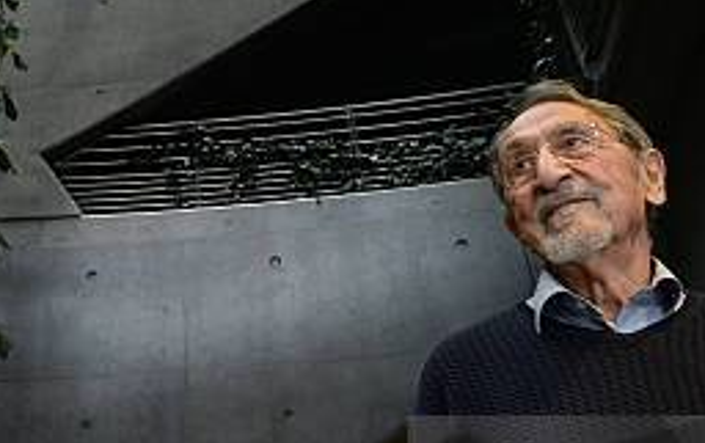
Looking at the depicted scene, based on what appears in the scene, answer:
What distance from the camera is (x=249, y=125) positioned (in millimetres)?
6091

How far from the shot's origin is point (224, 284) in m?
5.05

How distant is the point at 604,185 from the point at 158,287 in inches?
162

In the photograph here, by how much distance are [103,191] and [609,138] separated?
16.3 ft

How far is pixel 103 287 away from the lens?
16.3 feet

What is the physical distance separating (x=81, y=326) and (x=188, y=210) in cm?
101

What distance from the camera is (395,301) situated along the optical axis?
5.01m

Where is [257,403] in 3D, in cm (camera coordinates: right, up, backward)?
(-53, -101, -463)

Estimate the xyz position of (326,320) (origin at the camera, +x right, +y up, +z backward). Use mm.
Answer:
(-161, -584, -4937)

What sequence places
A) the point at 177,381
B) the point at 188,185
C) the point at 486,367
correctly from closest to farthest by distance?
the point at 486,367, the point at 177,381, the point at 188,185

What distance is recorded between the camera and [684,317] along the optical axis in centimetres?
109

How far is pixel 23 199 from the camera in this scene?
5282mm

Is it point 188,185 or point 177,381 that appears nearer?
point 177,381

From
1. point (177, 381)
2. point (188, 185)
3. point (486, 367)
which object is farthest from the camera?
point (188, 185)

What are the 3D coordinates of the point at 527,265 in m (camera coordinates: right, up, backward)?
(1.01, -0.28, -5.15)

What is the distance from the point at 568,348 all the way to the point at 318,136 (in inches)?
219

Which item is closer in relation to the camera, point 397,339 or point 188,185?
point 397,339

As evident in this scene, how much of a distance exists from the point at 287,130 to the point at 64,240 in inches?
111

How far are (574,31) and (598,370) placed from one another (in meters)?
4.19

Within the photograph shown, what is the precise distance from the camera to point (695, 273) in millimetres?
4671

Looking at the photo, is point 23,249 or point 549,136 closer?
point 549,136

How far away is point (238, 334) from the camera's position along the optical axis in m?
4.86

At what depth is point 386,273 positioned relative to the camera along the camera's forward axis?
5.12 meters
